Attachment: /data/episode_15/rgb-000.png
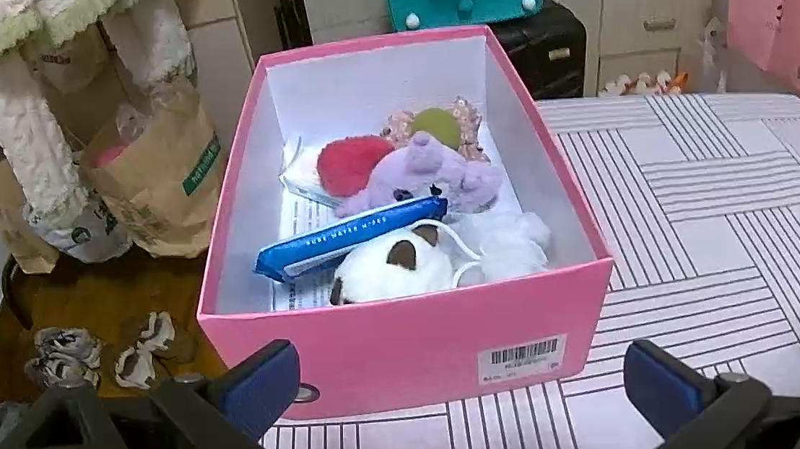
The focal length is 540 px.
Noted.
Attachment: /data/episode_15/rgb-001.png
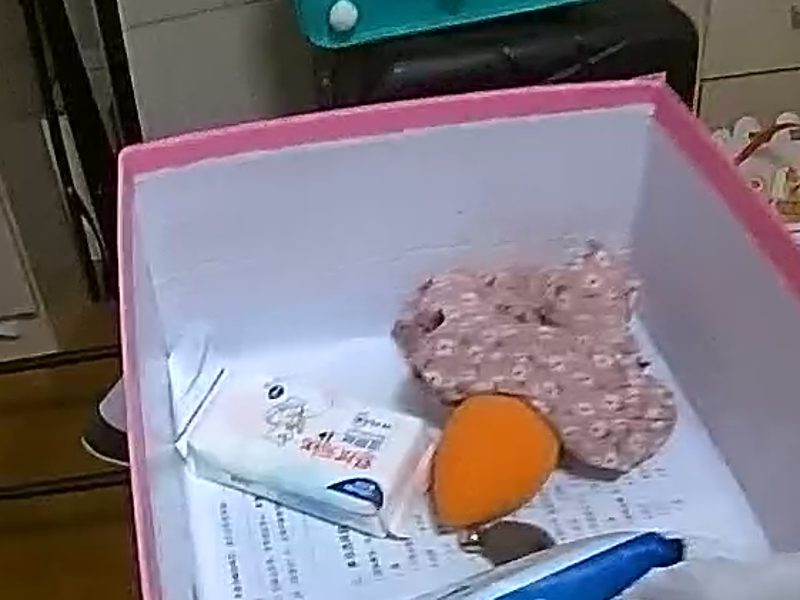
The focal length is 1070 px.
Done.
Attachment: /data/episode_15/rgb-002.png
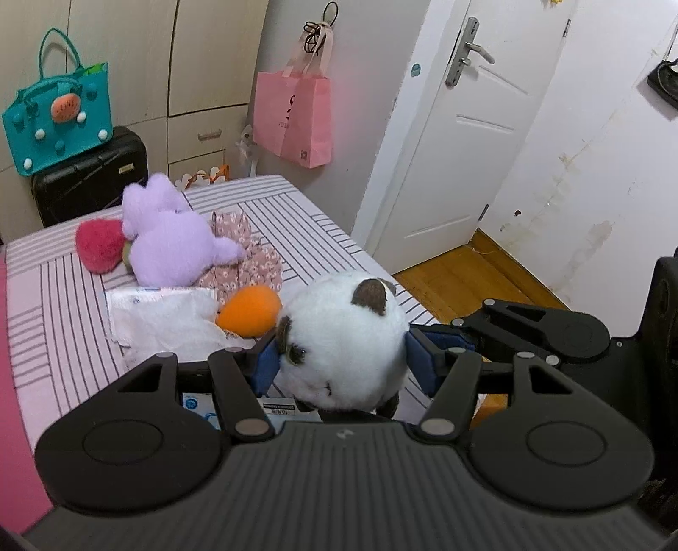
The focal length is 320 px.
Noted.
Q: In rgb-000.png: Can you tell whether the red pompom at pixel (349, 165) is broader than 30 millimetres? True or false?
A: True.
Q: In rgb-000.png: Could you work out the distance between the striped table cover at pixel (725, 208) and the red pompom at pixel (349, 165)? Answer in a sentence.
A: Measured point to point, the striped table cover at pixel (725, 208) and the red pompom at pixel (349, 165) are 316 millimetres apart.
